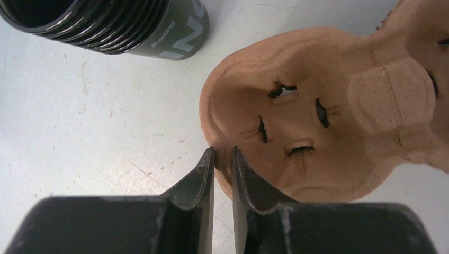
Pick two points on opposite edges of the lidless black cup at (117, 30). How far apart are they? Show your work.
Real span ≈ 13.7 cm
Opposite edges: (19, 30), (208, 30)
Span in the image = 208 - 19 = 189 px
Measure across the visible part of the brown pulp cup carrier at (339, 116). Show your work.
Real span ≈ 9.9 cm
Opposite edges: (315, 27), (361, 196)
Span in the image = √((361 - 315)² + (196 - 27)²) = 175 px
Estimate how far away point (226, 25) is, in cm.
22.1
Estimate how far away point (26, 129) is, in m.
0.333
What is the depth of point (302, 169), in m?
0.151
